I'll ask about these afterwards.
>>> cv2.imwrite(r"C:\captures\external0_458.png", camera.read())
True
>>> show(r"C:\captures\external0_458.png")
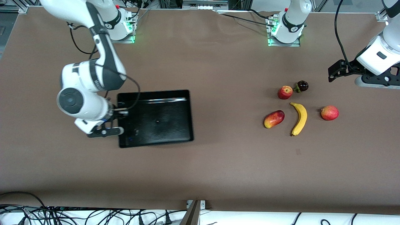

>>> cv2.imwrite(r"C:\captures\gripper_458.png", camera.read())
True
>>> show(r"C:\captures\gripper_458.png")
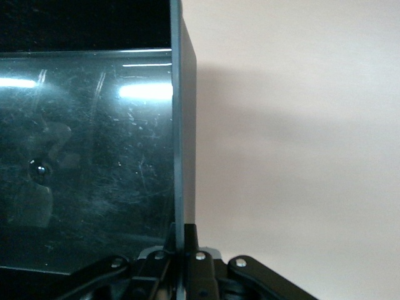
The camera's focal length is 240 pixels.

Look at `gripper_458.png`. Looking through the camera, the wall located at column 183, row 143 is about 11.8 cm away.
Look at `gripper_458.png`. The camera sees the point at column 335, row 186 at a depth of 33.7 cm.
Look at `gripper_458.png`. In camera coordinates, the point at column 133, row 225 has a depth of 22.7 cm.
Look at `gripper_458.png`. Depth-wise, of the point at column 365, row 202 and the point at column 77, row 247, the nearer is the point at column 77, row 247.
